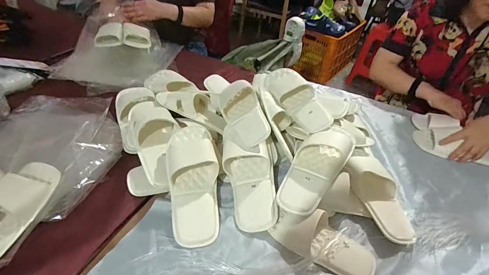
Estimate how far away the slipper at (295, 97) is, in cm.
73.6
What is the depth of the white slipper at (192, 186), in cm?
60.7
